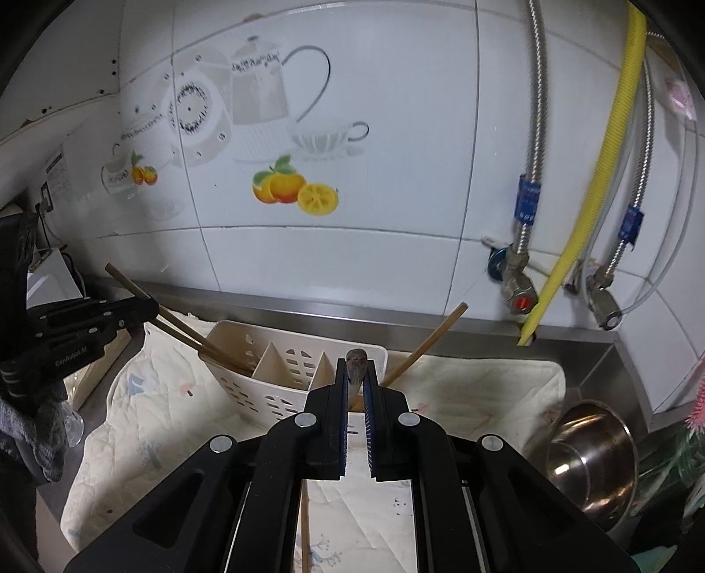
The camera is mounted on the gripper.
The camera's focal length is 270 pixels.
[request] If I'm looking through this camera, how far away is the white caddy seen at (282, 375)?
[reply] ~312 millimeters.
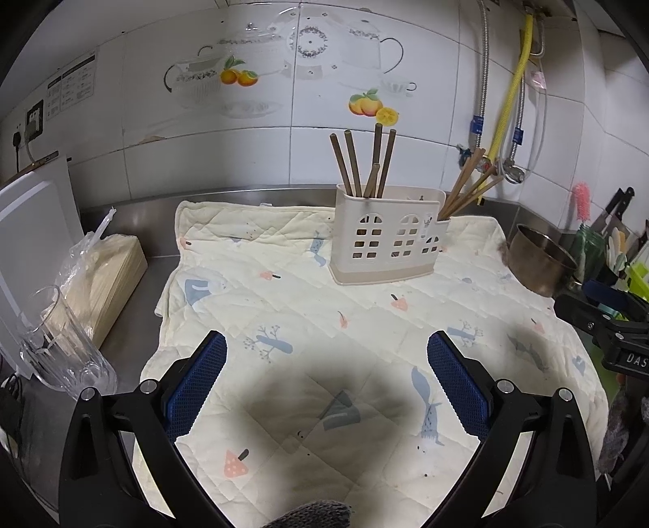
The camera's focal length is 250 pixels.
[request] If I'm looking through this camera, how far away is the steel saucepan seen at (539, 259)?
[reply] ~363 millimeters.
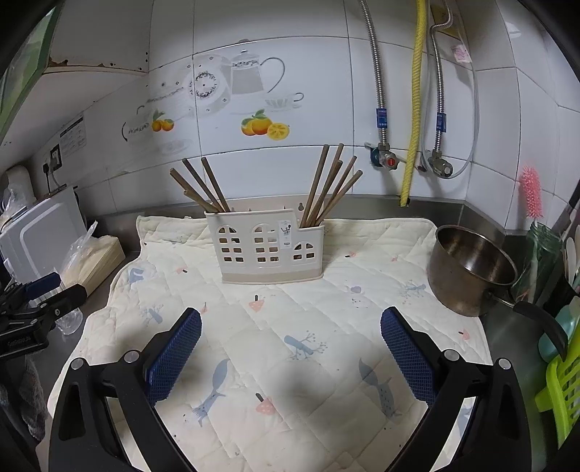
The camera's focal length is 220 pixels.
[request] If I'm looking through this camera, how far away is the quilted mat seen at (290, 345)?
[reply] ~286 millimeters.
